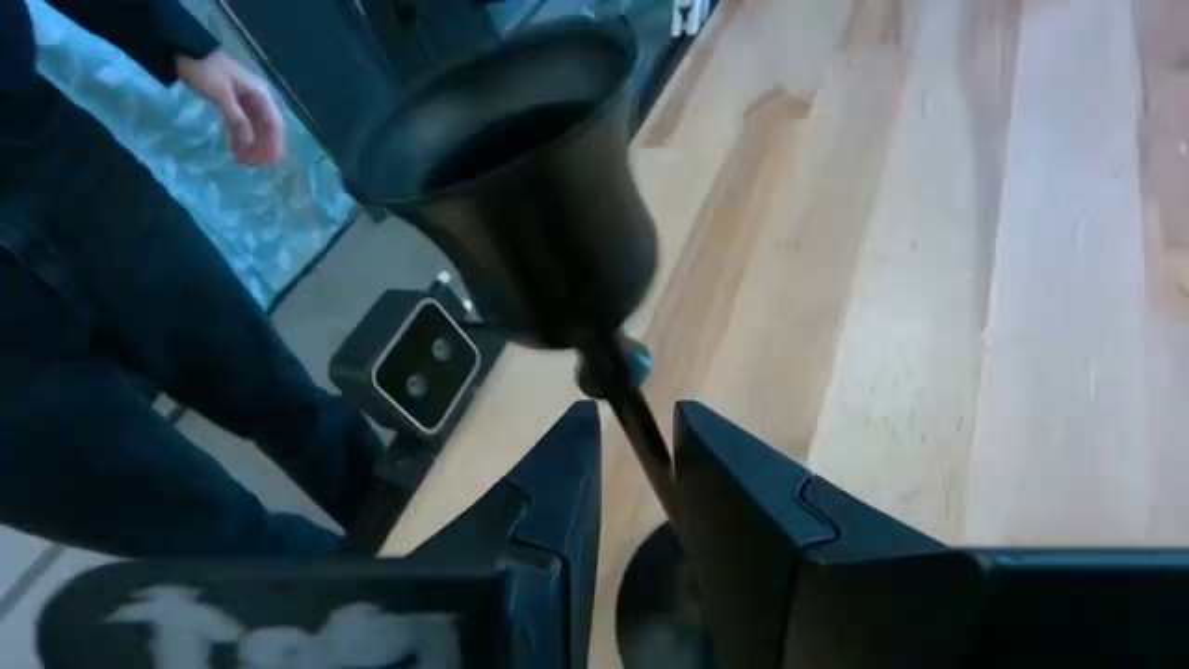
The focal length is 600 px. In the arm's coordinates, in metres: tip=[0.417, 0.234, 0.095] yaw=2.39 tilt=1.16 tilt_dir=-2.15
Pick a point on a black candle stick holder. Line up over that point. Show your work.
Black candle stick holder: pixel (511, 186)
Where the gripper would land: (649, 436)
Error right in the picture ≈ 0.007 m (measured in the arm's xy plane; from this camera angle, the point appears left of the landing spot)
Error up in the picture ≈ -0.019 m (measured in the arm's xy plane; from this camera angle, the point appears above the landing spot)
Picture right, in the arm's axes = (cos(yaw), sin(yaw)) = (cos(2.39), sin(2.39)) = (-0.731, 0.683)
Picture up, in the arm's axes = (-sin(yaw), cos(yaw)) = (-0.683, -0.731)
Move = error right × picture right + error up × picture up = 0.007 × (-0.731, 0.683) + (-0.019) × (-0.683, -0.731) = (0.008, 0.019) m
New position = tip + move = (0.417, 0.234) + (0.008, 0.019) = (0.425, 0.253) m
Length of the move = √(0.008² + 0.019²) = 0.021 m
Lined up to begin with (within 0.02 m)? 0.021 ≥ 0.02, so no
